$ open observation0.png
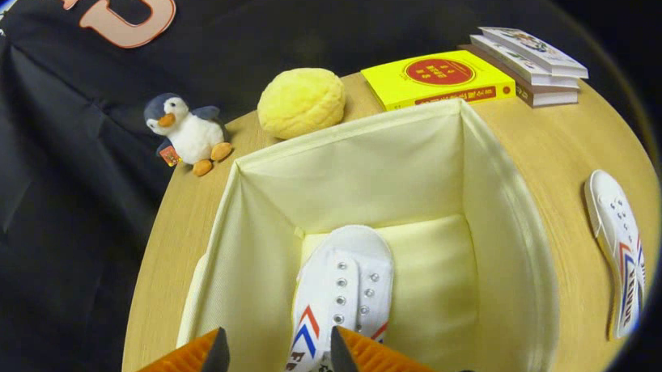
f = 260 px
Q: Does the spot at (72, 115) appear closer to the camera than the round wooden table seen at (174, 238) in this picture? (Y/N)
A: N
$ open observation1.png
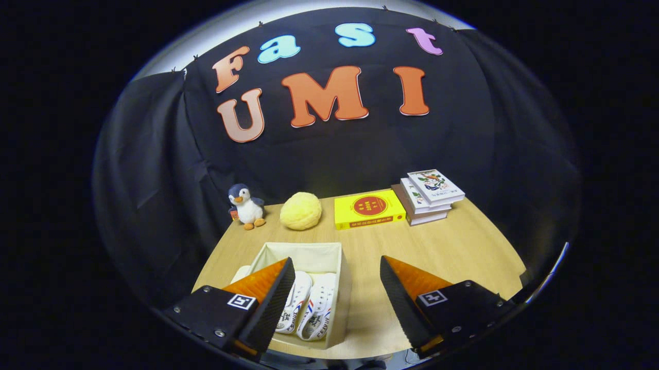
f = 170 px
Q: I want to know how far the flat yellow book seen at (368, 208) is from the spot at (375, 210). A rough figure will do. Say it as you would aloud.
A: three centimetres
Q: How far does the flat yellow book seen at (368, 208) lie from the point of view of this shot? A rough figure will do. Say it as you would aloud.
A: sixty-two centimetres
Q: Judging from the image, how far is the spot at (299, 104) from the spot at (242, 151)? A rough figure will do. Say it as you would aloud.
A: forty-five centimetres
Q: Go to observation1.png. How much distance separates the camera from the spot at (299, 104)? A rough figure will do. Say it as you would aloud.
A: sixty-seven centimetres
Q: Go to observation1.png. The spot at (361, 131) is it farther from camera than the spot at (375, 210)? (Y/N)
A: Y
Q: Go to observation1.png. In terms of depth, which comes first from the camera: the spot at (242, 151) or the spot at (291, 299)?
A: the spot at (291, 299)
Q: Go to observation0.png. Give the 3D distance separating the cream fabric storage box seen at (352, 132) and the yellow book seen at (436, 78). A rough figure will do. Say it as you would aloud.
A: thirty-four centimetres
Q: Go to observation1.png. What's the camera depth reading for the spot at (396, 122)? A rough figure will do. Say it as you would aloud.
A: sixty-nine centimetres
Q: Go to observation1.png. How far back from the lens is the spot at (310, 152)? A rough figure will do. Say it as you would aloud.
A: eighty-one centimetres
